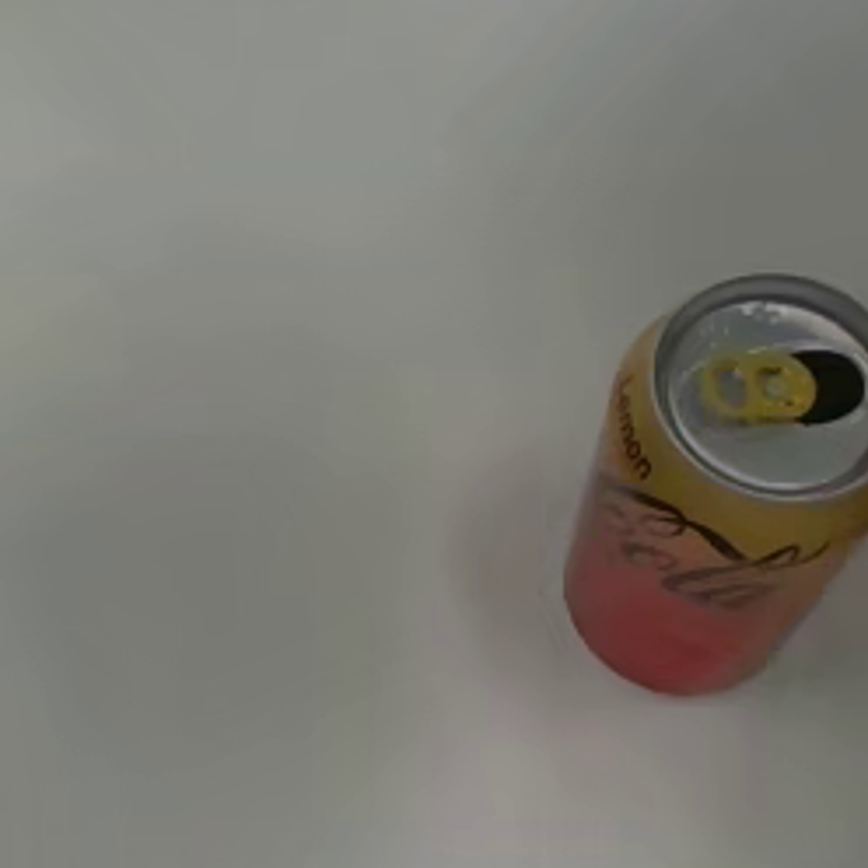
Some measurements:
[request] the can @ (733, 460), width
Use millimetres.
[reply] Around 62 mm
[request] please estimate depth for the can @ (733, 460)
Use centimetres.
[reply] Around 28.1 cm
